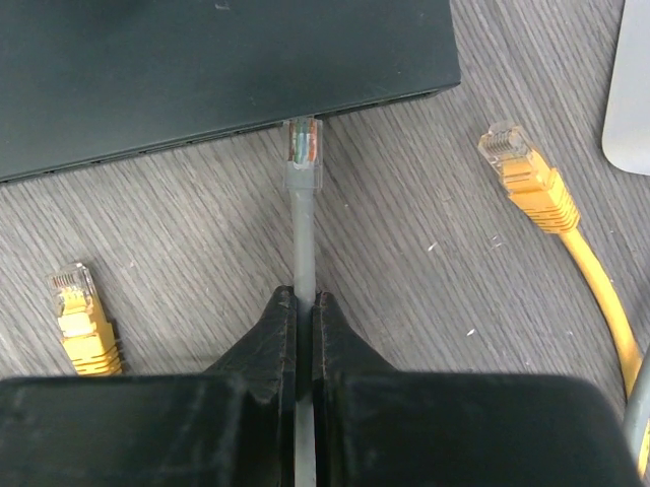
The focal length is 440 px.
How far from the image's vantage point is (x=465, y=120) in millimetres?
147

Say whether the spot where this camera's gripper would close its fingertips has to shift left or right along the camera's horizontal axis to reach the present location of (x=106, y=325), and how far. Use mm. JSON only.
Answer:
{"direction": "left", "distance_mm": 66}

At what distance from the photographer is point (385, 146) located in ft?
0.482

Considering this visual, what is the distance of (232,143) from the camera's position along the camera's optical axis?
14.4 centimetres

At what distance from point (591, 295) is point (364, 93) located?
0.111m

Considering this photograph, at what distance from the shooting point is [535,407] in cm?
3.3

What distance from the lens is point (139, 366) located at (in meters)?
0.152

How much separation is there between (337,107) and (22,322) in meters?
0.128

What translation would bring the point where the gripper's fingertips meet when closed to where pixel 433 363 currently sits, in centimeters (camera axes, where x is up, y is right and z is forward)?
(-2.4, 4.5, 1.0)

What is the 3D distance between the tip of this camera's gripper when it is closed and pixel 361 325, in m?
0.022

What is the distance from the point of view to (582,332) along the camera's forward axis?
6.33 inches

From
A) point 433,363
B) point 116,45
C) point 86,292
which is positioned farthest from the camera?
point 433,363

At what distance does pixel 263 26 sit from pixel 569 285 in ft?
0.438

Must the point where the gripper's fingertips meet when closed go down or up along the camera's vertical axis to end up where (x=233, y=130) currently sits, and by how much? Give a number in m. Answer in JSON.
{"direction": "up", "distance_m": 0.051}

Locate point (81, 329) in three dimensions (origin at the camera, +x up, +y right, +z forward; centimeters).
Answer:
(-2.7, -7.8, 13.8)

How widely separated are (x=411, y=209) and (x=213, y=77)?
7.6cm

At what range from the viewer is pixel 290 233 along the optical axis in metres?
0.149

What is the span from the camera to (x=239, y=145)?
144mm

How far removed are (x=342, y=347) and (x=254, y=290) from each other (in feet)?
0.217

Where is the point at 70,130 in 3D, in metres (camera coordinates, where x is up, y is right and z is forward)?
(0.031, -0.069, 0.118)

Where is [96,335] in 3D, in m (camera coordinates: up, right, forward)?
(-0.029, -0.073, 0.138)

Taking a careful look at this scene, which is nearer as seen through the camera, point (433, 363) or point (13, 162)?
point (13, 162)

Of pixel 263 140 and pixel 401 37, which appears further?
pixel 263 140

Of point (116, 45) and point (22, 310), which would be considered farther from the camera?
point (22, 310)

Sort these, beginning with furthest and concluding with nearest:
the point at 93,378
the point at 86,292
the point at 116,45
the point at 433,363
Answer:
1. the point at 433,363
2. the point at 86,292
3. the point at 116,45
4. the point at 93,378

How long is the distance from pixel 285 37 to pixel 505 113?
0.078 metres

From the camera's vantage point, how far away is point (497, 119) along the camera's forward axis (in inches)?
5.83
